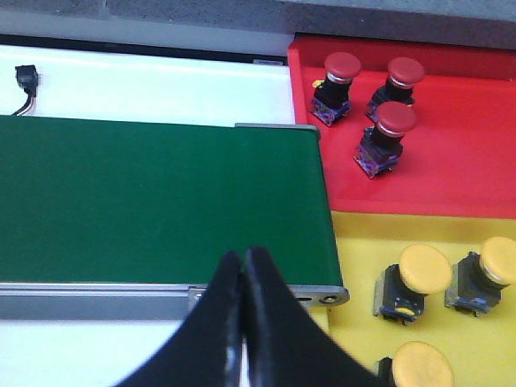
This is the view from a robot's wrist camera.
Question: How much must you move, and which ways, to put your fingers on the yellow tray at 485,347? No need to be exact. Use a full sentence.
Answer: To bring the fingertips to the yellow tray at 485,347, the gripper must move 8 inches to the right, 8 inches down and 7 inches forward.

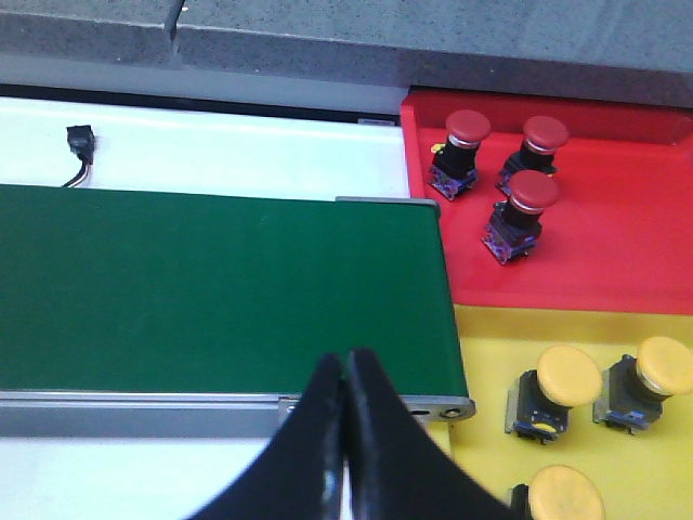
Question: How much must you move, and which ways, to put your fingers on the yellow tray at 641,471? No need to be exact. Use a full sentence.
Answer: To bring the fingertips to the yellow tray at 641,471, the gripper must move 8 inches to the right, 8 inches down and 7 inches forward.

